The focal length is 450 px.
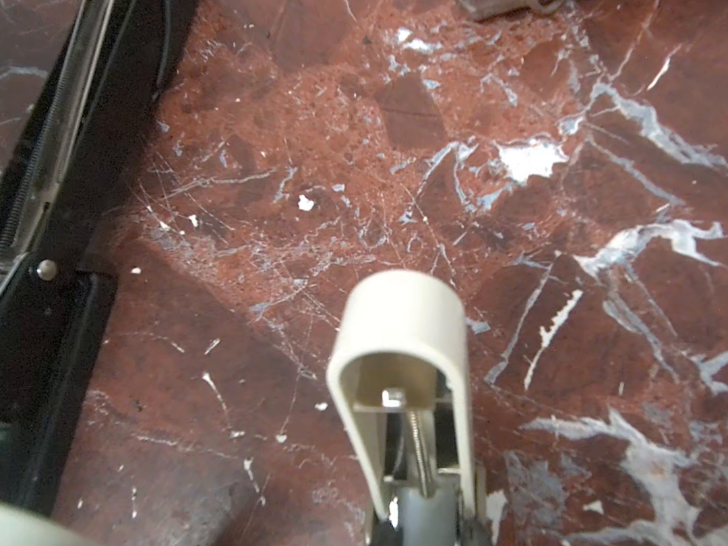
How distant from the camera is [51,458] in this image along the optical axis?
0.507ft

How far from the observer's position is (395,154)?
0.161 metres

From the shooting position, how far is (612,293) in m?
0.126

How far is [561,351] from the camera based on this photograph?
125 mm

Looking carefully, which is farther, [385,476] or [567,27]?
[567,27]

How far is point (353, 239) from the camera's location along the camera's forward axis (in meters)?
0.155

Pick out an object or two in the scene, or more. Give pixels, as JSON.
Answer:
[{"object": "small cream stapler", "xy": [400, 357]}]

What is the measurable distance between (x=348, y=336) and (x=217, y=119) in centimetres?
14.4

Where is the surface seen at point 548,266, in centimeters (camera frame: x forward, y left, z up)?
(13.3, -5.7, 0.2)

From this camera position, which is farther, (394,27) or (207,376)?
(394,27)

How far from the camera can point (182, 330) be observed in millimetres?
162

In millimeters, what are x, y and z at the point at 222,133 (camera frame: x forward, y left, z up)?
(184, 52, 50)

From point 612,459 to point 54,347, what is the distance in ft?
0.564

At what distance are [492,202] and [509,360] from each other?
0.160 feet

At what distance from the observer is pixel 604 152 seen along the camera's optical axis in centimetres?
13.9

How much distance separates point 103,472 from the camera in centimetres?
15.4

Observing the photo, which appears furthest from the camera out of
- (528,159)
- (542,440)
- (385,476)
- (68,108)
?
(68,108)

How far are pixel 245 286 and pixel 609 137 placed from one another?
0.129 metres
